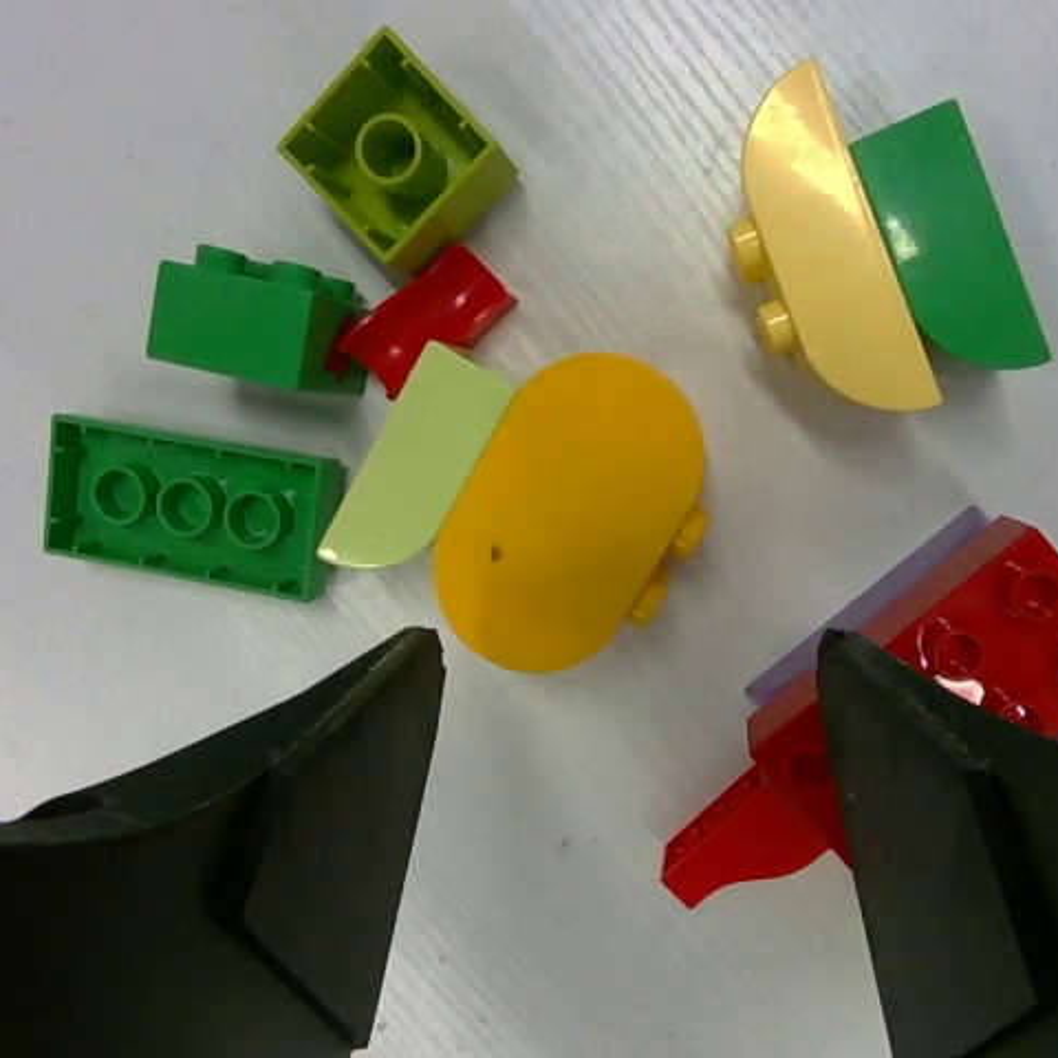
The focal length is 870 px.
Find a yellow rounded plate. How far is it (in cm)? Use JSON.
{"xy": [576, 501], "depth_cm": 15.8}
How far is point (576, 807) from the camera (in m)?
0.20
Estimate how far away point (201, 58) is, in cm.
18.6
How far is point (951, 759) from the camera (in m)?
0.09
